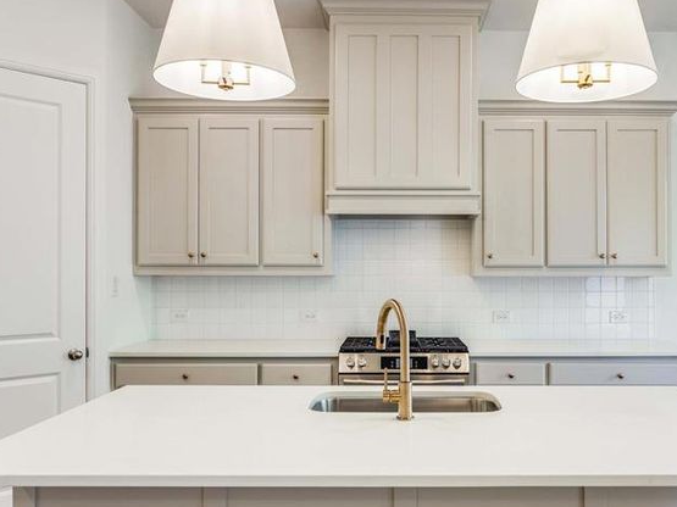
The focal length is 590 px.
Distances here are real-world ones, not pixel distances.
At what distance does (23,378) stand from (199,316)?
3.50 feet

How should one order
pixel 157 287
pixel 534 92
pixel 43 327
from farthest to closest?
pixel 157 287 → pixel 43 327 → pixel 534 92

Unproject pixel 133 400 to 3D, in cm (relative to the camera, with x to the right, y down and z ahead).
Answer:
(-68, 50, 207)

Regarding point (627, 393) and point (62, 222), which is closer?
point (627, 393)

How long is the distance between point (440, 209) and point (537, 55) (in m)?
1.85

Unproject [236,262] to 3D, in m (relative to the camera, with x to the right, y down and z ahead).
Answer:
(-0.59, 0.06, 3.57)

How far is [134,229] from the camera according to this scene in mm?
3633

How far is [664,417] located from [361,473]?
1.00 meters

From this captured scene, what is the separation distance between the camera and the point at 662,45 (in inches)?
144

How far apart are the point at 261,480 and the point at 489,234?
2.44 meters

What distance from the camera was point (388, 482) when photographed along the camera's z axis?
128 cm

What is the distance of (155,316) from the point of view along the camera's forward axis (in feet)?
12.9

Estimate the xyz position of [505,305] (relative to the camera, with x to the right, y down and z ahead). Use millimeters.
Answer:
(1089, 337, 3703)

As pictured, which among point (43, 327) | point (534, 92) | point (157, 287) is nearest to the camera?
point (534, 92)

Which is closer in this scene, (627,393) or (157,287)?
(627,393)

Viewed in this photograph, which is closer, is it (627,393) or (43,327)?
(627,393)

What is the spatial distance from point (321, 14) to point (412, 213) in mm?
1340

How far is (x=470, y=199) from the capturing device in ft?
10.9

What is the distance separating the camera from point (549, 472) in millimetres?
1243

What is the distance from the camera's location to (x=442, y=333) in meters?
3.73

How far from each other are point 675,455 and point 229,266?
2718 mm

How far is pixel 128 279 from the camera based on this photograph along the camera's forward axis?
3.60 meters

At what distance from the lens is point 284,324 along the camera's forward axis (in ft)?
12.7
